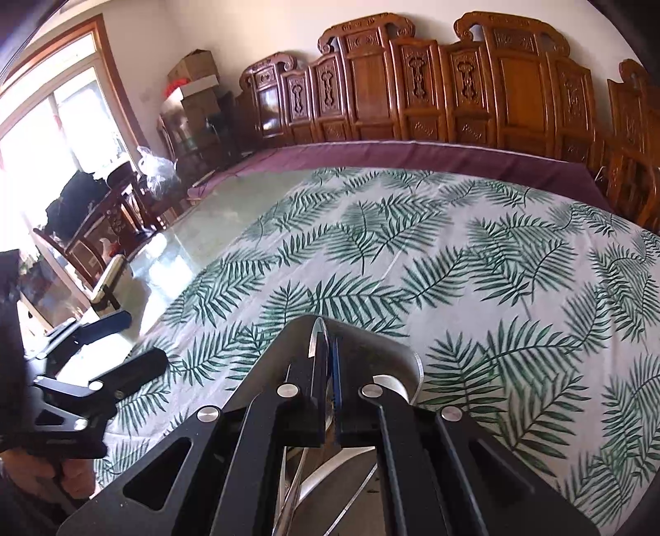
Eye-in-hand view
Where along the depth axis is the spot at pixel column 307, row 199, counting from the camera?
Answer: 0.499 m
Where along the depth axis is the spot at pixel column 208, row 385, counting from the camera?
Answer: 0.248 m
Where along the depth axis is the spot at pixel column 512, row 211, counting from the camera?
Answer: 0.319 m
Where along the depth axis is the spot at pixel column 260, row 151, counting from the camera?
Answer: 1.514 m
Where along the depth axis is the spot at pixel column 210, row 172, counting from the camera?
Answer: 1.390 m
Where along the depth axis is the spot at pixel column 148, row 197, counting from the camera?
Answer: 1.359 m
